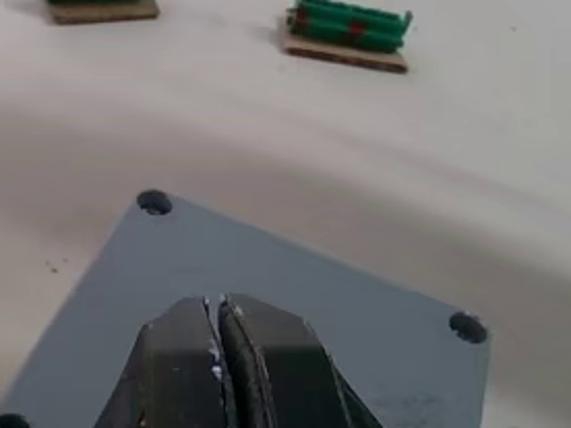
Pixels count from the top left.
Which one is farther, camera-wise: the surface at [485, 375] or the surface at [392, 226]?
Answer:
I think the surface at [392, 226].
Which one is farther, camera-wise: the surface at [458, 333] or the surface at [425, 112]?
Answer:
I think the surface at [425, 112].
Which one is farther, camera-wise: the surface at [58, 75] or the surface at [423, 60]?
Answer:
I think the surface at [423, 60].
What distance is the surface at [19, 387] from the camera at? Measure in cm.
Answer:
It's about 12.8 centimeters away.
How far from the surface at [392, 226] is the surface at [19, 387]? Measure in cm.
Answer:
~16.3 centimeters
